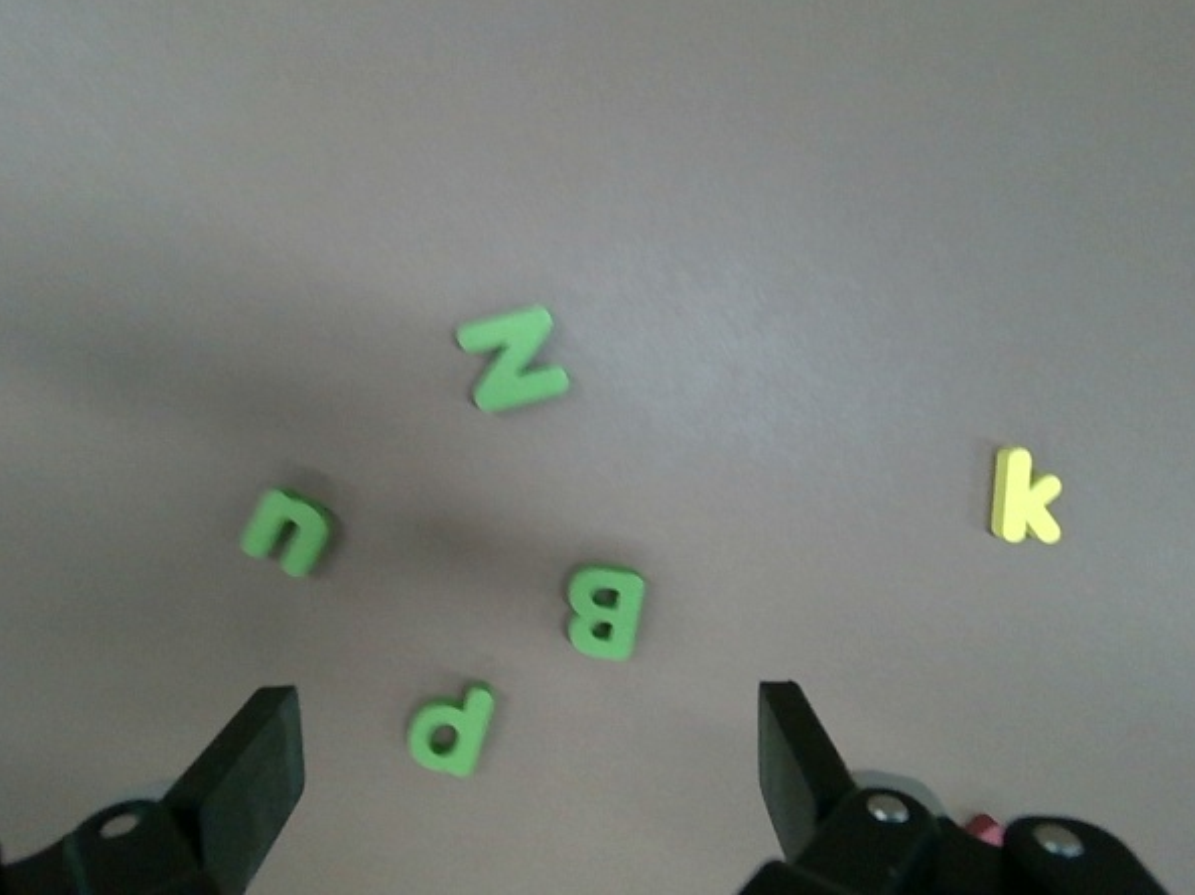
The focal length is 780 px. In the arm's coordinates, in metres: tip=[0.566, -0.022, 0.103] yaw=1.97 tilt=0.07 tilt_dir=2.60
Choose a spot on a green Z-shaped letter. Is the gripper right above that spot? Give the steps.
Green Z-shaped letter: at (508, 386)
Going straight down, the gripper lands at: (530, 564)
Offset right in the picture: about -0.006 m
Offset up in the picture: about 0.062 m
Picture right, in the arm's axes = (cos(yaw), sin(yaw)) = (cos(1.97), sin(1.97)) = (-0.389, 0.921)
Picture up, in the arm's axes = (-sin(yaw), cos(yaw)) = (-0.921, -0.389)
Move = offset right * picture right + offset up * picture up = -0.006 * (-0.389, 0.921) + 0.062 * (-0.921, -0.389) = (-0.055, -0.030) m
New position = tip + move = (0.566, -0.022) + (-0.055, -0.030) = (0.511, -0.052) m
Length of the move = sqrt((-0.055)^2 + (-0.030)^2) = 0.063 m
Lined up (within 0.02 m)? 0.063 >= 0.02, so no
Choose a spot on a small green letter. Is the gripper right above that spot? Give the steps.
Small green letter: at (607, 593)
Going straight down, the gripper lands at: (530, 564)
Offset right in the picture: about 0.027 m
Offset up in the picture: about -0.010 m
Picture right, in the arm's axes = (cos(yaw), sin(yaw)) = (cos(1.97), sin(1.97)) = (-0.389, 0.921)
Picture up, in the arm's axes = (-sin(yaw), cos(yaw)) = (-0.921, -0.389)
Move = offset right * picture right + offset up * picture up = 0.027 * (-0.389, 0.921) + (-0.010) * (-0.921, -0.389) = (-0.001, 0.029) m
New position = tip + move = (0.566, -0.022) + (-0.001, 0.029) = (0.565, 0.007) m
Length of the move = sqrt((-0.001)^2 + 0.029^2) = 0.029 m
Lined up (within 0.02 m)? 0.029 >= 0.02, so no
